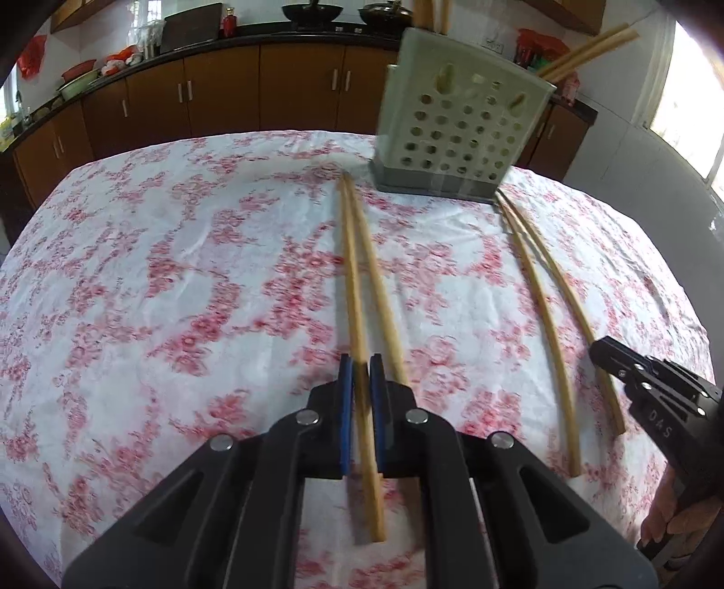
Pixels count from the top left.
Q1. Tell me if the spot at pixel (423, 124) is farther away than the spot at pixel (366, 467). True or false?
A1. True.

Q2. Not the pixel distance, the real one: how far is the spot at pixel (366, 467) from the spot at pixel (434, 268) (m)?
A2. 0.128 m.

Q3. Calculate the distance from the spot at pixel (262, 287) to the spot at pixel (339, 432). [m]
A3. 0.102 m.

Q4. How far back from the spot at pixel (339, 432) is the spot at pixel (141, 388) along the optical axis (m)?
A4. 0.030 m.

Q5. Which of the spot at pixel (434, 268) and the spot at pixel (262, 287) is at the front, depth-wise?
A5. The spot at pixel (262, 287).

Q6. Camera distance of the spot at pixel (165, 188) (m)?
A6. 0.198 m.

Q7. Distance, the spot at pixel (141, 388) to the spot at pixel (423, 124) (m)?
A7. 0.250 m.

